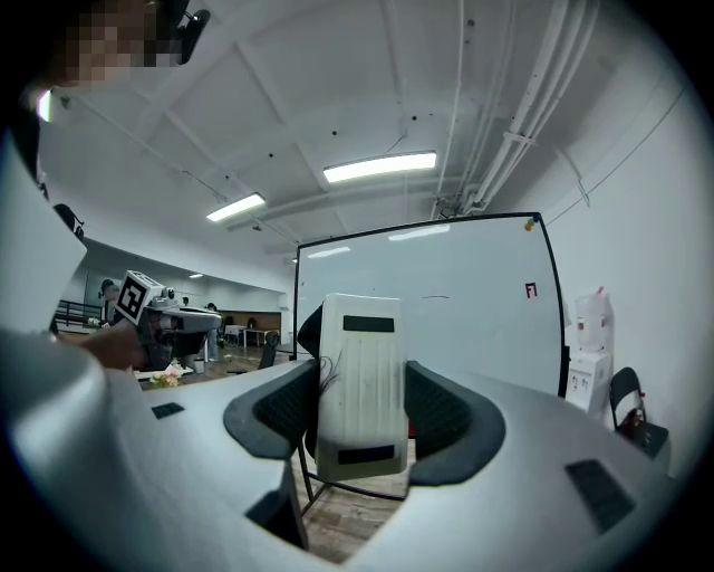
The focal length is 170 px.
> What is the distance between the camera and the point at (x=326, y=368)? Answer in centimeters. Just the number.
8.9
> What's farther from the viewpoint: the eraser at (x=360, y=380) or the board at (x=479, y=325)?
board
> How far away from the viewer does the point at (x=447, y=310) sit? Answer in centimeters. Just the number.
59.7
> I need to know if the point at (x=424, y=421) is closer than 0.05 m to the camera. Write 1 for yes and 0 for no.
0
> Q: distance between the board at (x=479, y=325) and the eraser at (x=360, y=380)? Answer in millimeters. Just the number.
650
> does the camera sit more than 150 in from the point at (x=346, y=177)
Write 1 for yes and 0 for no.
0
